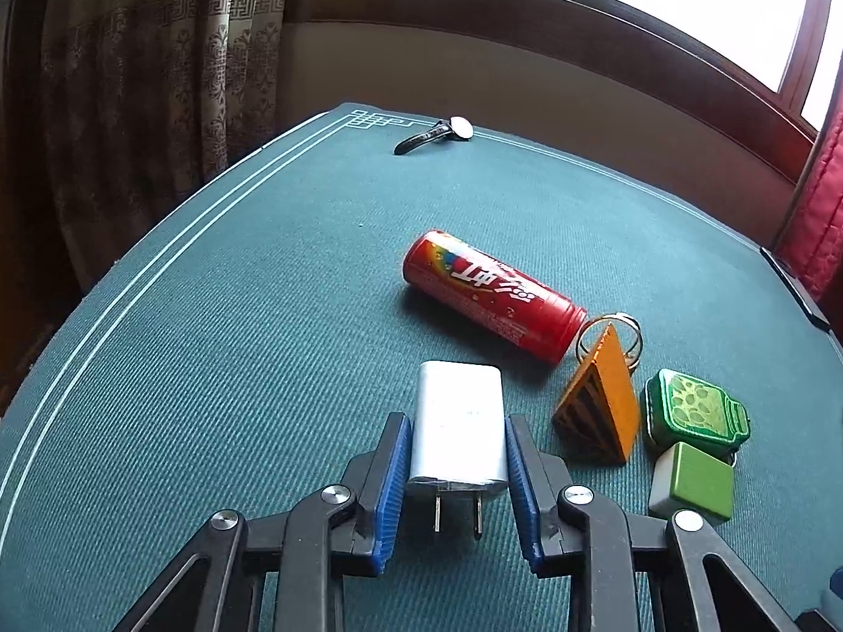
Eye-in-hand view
Is the green-topped block seen at (688, 477) the wrong answer to 'which is more to the left in this image, the green-topped block seen at (688, 477) or the white charger?'
yes
If you traced a finger across the picture starting from its right side, would it hit the white charger after the green-topped block seen at (688, 477)?
yes
